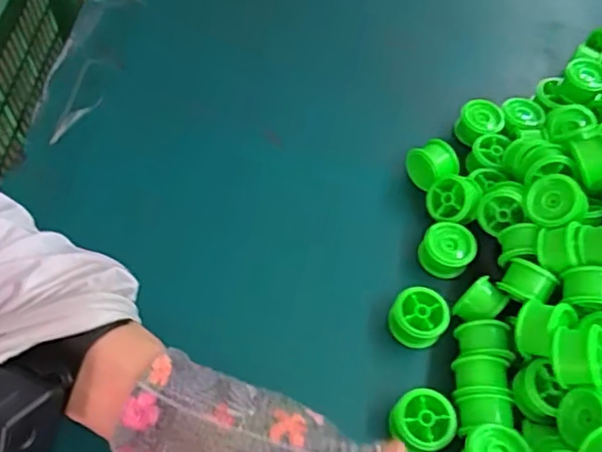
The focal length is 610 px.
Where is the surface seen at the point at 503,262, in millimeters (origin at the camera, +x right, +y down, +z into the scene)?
(133, 24, 394)

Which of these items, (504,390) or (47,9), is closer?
(504,390)

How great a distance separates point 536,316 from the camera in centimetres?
34.3

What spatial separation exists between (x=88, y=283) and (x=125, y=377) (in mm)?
55

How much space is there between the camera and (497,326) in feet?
1.207

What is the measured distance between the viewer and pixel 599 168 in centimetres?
39.9

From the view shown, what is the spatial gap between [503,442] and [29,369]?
246 mm

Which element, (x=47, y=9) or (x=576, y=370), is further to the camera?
(x=47, y=9)

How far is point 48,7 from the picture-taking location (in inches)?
42.69

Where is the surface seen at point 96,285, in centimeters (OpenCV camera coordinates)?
(-10.8, 3.2, 32.0)

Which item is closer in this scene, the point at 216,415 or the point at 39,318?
the point at 216,415

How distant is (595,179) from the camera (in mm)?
404

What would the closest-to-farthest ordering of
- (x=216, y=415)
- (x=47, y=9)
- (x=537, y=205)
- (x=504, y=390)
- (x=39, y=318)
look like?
(x=216, y=415) < (x=39, y=318) < (x=504, y=390) < (x=537, y=205) < (x=47, y=9)

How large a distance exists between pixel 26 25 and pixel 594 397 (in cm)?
102.2

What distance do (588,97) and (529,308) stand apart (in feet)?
0.701

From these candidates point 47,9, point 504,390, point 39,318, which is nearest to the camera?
point 39,318

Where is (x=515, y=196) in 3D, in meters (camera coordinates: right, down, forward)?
(0.141, -0.019, 0.395)

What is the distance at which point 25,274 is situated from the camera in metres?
0.320

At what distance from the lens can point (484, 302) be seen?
1.243ft

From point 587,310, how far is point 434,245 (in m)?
0.103

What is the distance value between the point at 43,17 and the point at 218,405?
994 mm

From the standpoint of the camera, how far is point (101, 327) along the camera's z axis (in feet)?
1.007

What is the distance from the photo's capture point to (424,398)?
349 millimetres
